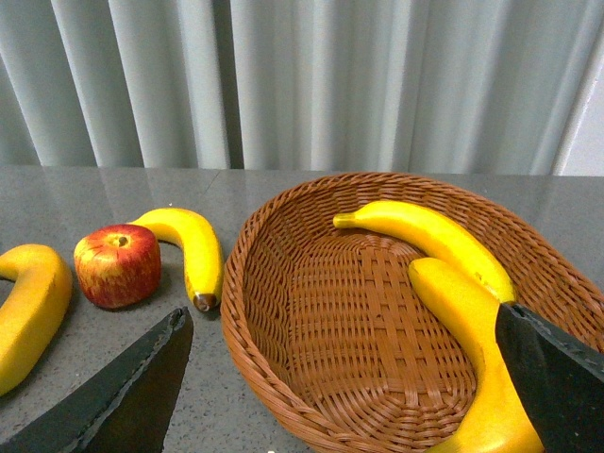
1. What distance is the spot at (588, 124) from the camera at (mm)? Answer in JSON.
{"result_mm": 568}
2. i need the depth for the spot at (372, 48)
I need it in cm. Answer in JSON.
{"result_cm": 57.0}
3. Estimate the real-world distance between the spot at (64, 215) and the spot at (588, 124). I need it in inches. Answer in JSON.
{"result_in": 30.2}
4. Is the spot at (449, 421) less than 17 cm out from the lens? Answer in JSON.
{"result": false}
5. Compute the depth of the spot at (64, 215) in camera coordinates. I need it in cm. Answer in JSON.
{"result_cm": 49.2}
